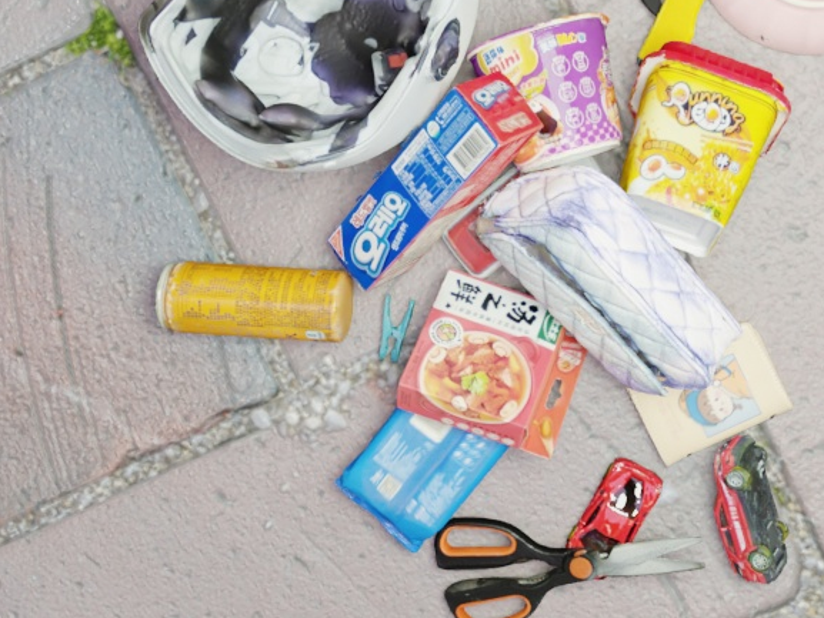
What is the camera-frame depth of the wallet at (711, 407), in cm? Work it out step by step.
Edges: (644, 427), (773, 362)
Actual size across the line of sight: about 11.7 cm
Apparent size = sqrt((773 - 644)^2 + (427 - 362)^2) = 144 px
Focal length: about 1310 px
Depth = focal length * actual size / apparent size = 1310 * 11.7 / 144 = 106.4 cm
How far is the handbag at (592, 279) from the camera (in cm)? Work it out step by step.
Edges: (516, 178), (709, 384)
Actual size across the line of sight: about 21.0 cm
Apparent size = sqrt((709 - 516)^2 + (384 - 178)^2) = 282 px
Depth = focal length * actual size / apparent size = 1310 * 21.0 / 282 = 97.6 cm
